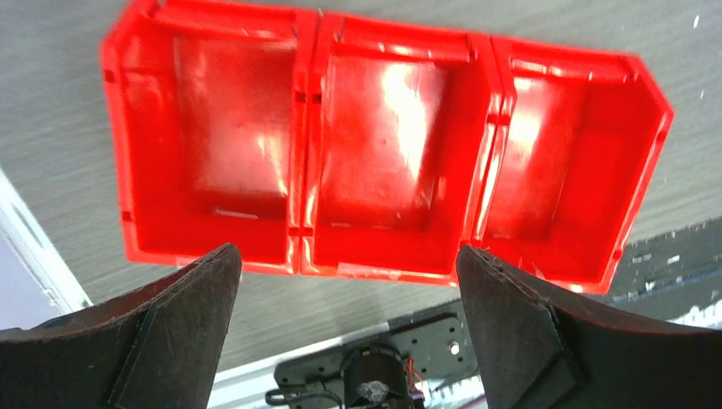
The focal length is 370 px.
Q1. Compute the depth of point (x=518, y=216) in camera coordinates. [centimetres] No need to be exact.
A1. around 34 centimetres

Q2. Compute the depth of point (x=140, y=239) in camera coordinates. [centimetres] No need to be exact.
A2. around 25 centimetres

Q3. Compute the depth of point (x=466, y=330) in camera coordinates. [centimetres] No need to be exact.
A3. around 38 centimetres

